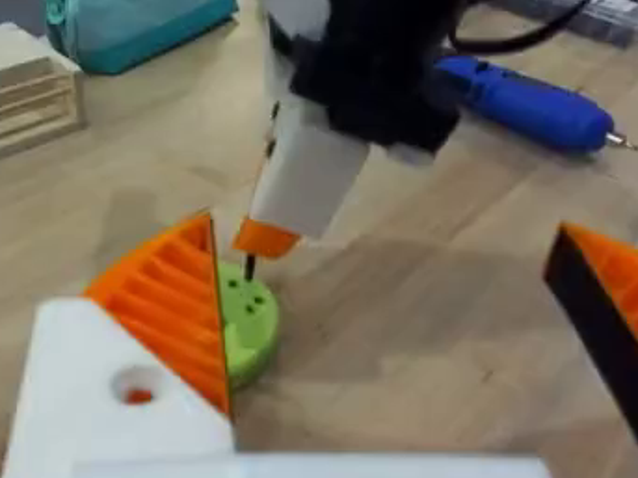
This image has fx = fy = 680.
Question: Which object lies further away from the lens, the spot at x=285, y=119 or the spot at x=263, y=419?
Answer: the spot at x=263, y=419

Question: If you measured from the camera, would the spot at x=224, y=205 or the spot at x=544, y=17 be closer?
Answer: the spot at x=224, y=205

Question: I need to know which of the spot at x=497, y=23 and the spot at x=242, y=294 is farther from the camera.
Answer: the spot at x=497, y=23

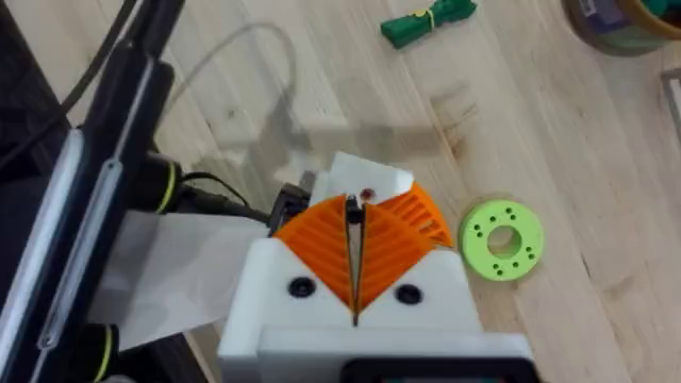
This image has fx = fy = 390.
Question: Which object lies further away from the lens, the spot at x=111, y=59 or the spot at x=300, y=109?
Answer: the spot at x=300, y=109

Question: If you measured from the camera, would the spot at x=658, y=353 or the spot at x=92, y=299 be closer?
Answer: the spot at x=92, y=299

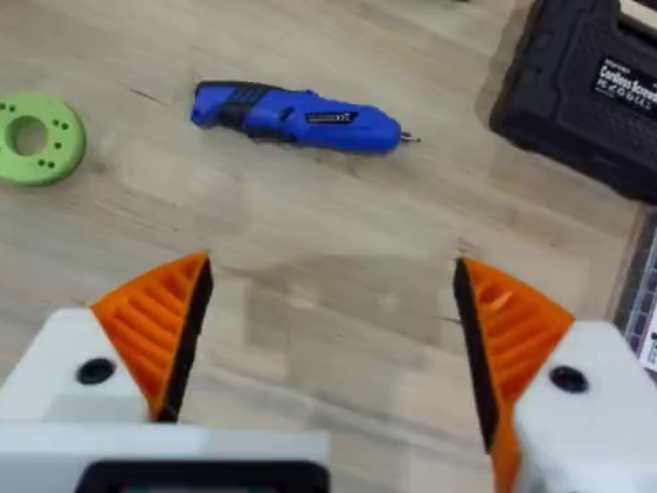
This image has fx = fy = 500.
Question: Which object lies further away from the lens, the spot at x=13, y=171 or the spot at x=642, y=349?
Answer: the spot at x=642, y=349

